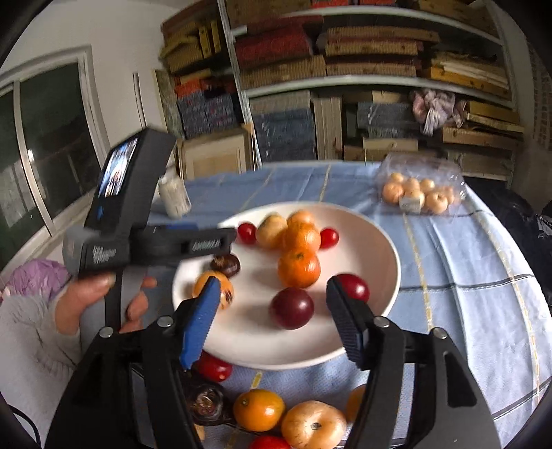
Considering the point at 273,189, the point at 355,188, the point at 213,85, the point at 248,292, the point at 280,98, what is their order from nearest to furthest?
the point at 248,292 → the point at 355,188 → the point at 273,189 → the point at 280,98 → the point at 213,85

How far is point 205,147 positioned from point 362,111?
1052mm

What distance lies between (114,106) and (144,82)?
0.305m

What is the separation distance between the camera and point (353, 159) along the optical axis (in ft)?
3.862

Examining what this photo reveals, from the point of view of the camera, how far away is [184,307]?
87mm

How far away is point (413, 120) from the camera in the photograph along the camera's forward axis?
35.76 inches

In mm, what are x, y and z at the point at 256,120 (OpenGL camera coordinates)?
(-108, 701, -1265)

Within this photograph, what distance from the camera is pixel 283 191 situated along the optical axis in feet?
1.546

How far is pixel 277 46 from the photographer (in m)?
0.845

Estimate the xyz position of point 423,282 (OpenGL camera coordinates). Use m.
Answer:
(0.176, -0.064, -0.196)

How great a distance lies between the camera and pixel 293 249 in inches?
8.92

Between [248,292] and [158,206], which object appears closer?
[248,292]

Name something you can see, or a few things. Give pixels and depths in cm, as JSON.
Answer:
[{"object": "dark red plum", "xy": [292, 308], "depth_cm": 16.3}]

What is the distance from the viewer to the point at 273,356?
15.7cm

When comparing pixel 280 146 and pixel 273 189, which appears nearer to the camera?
pixel 273 189

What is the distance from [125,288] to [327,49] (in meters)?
1.316

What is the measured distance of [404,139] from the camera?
979 millimetres

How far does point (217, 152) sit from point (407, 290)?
139.0 cm
